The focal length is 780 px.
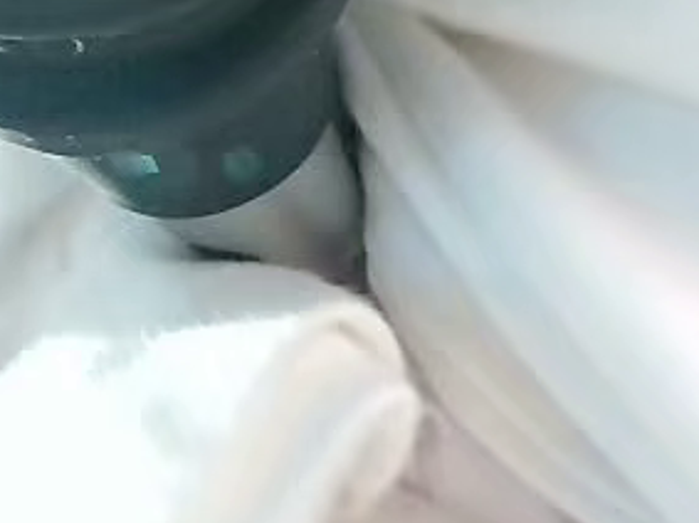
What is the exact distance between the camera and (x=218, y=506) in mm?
88

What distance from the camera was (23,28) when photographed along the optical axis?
0.060 meters

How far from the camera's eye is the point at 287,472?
87 millimetres

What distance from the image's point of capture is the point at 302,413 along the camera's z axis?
0.085 m
